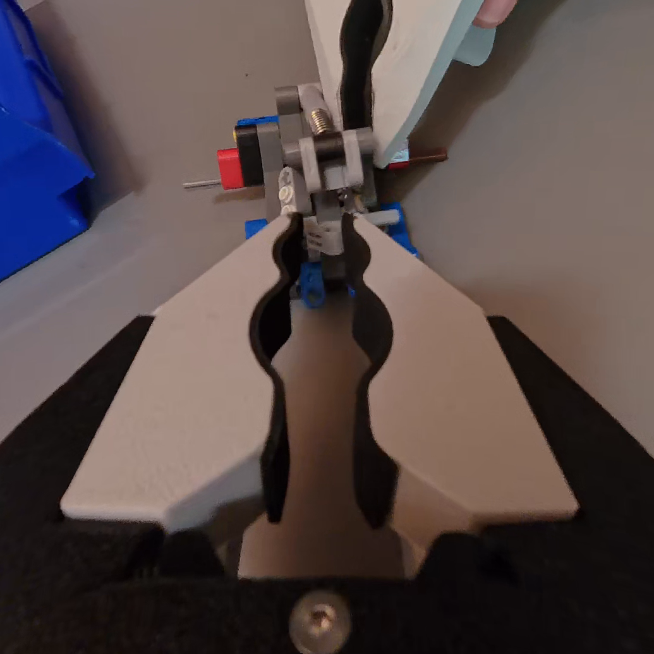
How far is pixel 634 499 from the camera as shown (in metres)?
0.069

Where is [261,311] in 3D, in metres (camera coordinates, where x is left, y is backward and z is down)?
(0.013, -0.098, -0.004)

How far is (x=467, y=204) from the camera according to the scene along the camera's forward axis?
0.187 metres

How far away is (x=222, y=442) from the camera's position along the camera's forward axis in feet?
0.246

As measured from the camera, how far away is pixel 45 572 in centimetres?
6.1

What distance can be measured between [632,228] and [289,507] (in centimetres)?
14.4

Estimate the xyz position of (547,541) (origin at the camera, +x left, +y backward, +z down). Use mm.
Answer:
(-26, -64, 25)

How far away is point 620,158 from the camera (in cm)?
18.0

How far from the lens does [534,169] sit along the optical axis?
0.612 ft

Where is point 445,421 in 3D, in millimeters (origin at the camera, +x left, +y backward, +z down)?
(-18, -78, 13)

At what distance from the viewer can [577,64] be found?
20.0 centimetres

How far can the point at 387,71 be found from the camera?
0.140 meters

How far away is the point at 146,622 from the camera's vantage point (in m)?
0.053

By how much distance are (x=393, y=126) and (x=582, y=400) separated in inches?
3.91
